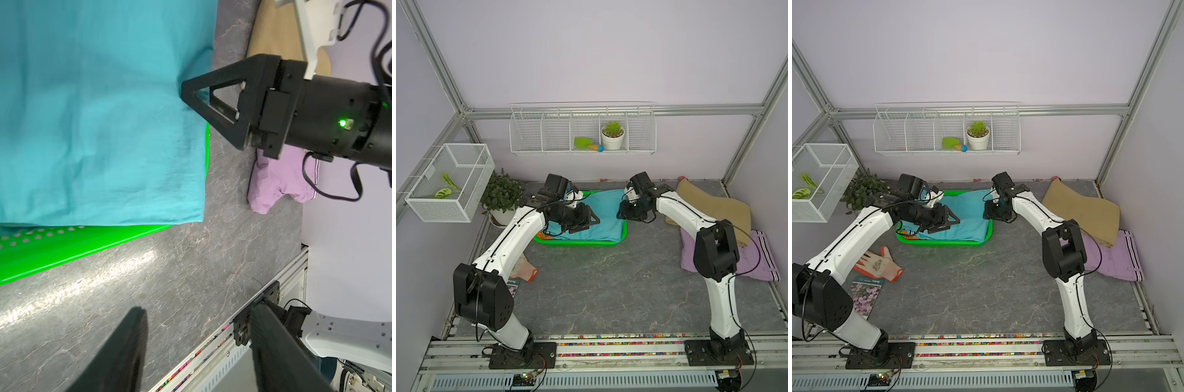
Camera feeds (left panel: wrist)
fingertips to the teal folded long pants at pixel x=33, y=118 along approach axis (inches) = 3.7
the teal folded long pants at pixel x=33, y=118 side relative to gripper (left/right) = left
